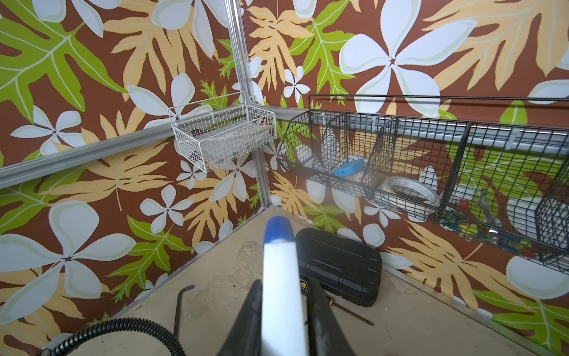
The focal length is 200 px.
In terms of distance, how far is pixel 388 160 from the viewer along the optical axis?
0.450m

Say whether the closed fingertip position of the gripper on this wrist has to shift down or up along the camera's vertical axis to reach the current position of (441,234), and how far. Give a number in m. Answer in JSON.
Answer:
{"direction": "down", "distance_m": 0.072}

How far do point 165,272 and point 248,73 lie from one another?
68.8cm

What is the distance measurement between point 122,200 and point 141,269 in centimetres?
22.1

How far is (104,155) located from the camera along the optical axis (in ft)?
1.526

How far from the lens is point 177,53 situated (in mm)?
542

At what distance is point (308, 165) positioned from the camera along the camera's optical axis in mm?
604

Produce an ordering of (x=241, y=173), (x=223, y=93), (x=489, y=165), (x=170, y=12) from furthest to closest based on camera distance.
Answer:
(x=241, y=173)
(x=223, y=93)
(x=170, y=12)
(x=489, y=165)

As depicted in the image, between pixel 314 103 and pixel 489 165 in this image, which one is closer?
pixel 489 165

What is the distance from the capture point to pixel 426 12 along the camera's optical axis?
33.2 cm

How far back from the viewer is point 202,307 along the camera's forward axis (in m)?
0.538

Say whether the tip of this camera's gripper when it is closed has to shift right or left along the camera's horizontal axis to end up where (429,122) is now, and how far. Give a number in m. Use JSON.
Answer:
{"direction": "right", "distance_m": 0.264}

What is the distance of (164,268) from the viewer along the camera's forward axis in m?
0.665

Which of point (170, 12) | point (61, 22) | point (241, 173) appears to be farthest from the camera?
point (241, 173)

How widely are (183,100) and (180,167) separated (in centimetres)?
18.8

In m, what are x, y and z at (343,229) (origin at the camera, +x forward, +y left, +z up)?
(0.679, -0.205, -0.164)

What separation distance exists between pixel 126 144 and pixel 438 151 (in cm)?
70.5

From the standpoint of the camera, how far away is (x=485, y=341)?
1.342ft

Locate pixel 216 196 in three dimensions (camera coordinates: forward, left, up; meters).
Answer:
(0.747, 0.251, -0.067)

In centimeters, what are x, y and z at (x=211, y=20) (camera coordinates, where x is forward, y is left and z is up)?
(58.5, 21.1, 43.1)

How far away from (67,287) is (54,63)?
480 mm

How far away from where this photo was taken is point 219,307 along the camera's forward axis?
53.3cm

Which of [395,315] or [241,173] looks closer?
[395,315]

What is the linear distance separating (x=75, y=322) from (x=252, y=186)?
2.063 feet

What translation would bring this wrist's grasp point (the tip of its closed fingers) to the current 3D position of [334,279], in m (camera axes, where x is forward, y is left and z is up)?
(0.398, -0.126, -0.184)

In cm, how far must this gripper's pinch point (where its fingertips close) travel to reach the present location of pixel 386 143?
42.3
